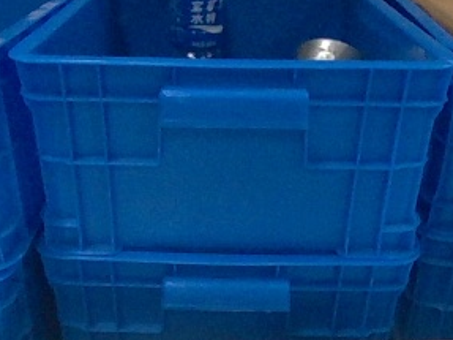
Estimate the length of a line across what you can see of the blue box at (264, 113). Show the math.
Real span: about 29.2 cm
Edges: (33, 113), (436, 113)
Apparent span = 436 - 33 = 403 px
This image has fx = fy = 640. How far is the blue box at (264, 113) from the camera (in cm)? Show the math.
Depth = focal length * real span / apparent span = 640 * 29.2 / 403 = 46.4 cm
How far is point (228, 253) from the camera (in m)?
0.523
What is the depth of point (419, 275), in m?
0.581
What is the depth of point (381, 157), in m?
0.478
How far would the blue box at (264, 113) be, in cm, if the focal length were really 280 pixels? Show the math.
Depth = focal length * real span / apparent span = 280 * 29.2 / 403 = 20.3 cm
